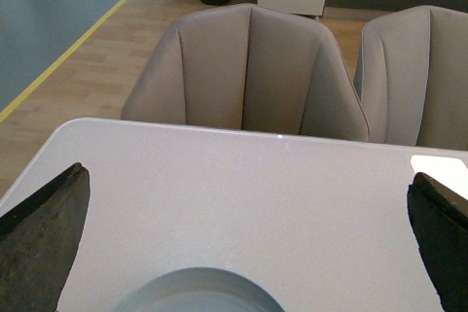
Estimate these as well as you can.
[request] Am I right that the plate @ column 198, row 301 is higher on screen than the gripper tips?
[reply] No.
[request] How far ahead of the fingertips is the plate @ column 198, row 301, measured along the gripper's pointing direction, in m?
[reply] 0.181 m.
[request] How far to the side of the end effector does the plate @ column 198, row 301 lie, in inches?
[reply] Left: 0.9 in.
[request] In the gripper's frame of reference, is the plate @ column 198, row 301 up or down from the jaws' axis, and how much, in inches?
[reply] Down: 13.4 in.
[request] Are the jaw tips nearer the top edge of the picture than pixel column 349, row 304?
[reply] Yes.
